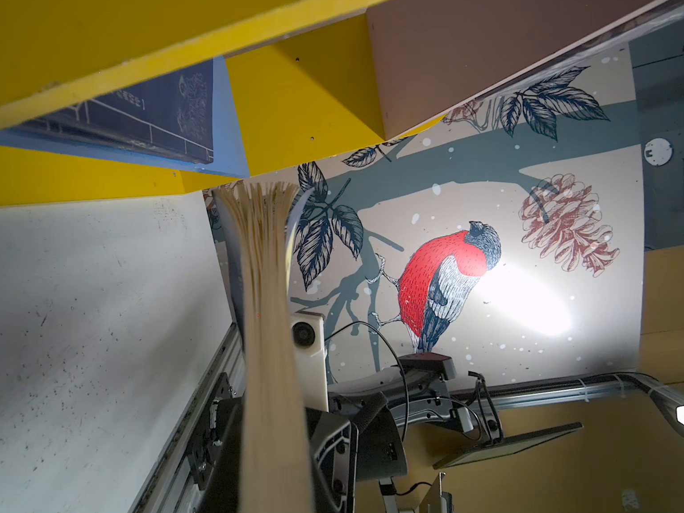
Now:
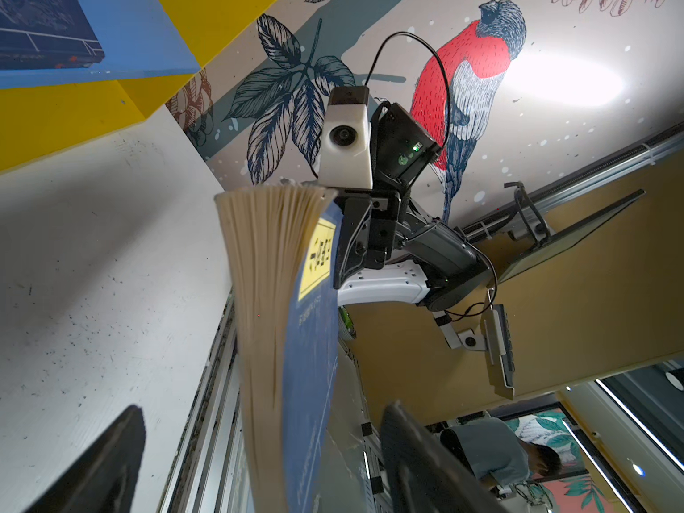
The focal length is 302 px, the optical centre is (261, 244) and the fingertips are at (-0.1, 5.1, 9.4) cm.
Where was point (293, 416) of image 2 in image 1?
out of view
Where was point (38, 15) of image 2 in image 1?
[192, 128]
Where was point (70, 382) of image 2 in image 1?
[37, 438]
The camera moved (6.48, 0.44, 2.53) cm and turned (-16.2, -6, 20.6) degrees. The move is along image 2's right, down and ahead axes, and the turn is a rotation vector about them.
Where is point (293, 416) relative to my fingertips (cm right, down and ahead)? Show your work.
In image 1: out of view, so can't triangulate
Estimated depth ~ 10.9 cm
Right of the camera ~ 1.1 cm
Down from the camera ~ 5.8 cm
From the fingertips = (right, down, depth) - fingertips = (1.1, 5.8, 10.9) - (-0.1, 5.1, 9.4) = (1.2, 0.7, 1.5) cm
Between the fingers? maybe
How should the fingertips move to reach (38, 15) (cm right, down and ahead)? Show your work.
In image 1: (192, 128)
Lens distortion: small
Without the rotation = (192, 128) rotated by (16.2, 6, -20.6) degrees = (159, 55)
Parallax in x = 159 - 38 = 121 px
Pixels from centre = 159 - 261 = -102 px
Depth = (focal length * move right - pixels from centre * move ahead) / parallax = (302 * 6.48 - (-102) * 2.53) / 121 = (1956.96 - (-258.06)) / 121 = 2215.02 / 121 = 18.3 cm
Right of the camera ~ -13.6 cm
Down from the camera ~ -13.0 cm
From the fingertips = (right, down, depth) - fingertips = (-13.6, -13.0, 18.3) - (-0.1, 5.1, 9.4) = (-13.5, -18.1, 8.9) cm
Between the fingers? no
